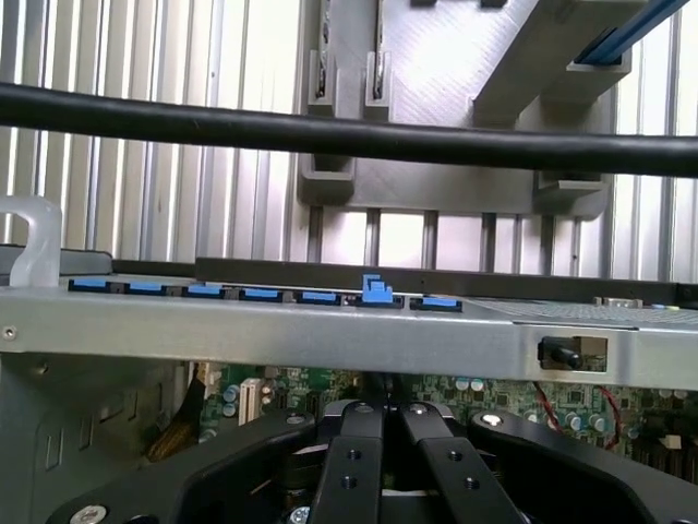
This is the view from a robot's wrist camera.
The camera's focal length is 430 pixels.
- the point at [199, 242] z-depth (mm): 300
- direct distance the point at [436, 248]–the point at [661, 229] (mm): 154
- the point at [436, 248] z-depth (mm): 295
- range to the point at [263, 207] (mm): 299
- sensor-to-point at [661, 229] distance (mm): 291
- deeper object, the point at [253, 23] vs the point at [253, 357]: point at [253, 23]
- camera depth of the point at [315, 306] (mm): 140
